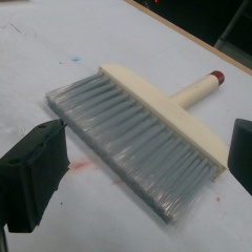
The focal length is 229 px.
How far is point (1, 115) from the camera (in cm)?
18.2
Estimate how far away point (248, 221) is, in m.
0.189
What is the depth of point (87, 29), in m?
0.338
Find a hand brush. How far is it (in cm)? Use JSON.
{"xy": [144, 126], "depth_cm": 20.5}
